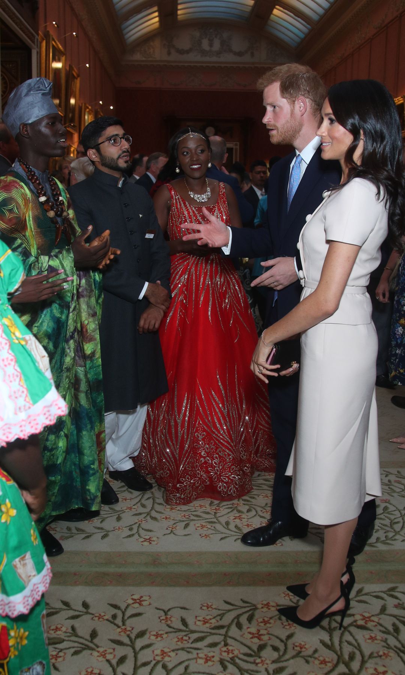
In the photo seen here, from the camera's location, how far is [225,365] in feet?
11.2

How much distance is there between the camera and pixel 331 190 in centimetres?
186

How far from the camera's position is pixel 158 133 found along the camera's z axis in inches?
715

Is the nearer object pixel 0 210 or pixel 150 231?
pixel 0 210

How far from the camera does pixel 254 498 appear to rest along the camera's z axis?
324cm

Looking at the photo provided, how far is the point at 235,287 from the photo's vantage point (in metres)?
3.59

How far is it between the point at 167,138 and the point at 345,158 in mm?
17400

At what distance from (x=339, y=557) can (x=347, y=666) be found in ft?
1.12

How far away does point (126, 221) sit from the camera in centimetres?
319

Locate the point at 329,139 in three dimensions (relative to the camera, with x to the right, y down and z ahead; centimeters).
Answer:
(40, -62, 186)

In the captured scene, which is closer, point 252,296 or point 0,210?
point 0,210

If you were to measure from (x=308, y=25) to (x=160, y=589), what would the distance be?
1633cm

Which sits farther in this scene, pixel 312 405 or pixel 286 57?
pixel 286 57

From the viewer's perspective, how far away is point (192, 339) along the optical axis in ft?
11.2

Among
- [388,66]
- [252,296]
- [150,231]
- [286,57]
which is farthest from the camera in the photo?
[286,57]

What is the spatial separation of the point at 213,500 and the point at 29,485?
217cm

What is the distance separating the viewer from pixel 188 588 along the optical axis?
2.38m

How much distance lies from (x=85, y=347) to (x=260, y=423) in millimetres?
1288

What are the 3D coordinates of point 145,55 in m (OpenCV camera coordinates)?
(-1.70, -8.46, 17.92)

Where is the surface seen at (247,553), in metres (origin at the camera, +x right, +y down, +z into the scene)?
(0.20, 0.96, 2.66)

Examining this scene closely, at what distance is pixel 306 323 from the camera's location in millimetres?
1868

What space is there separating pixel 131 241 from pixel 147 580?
1706mm

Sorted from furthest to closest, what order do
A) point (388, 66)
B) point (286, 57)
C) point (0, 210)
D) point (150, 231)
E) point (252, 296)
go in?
point (286, 57) > point (388, 66) > point (252, 296) > point (150, 231) > point (0, 210)
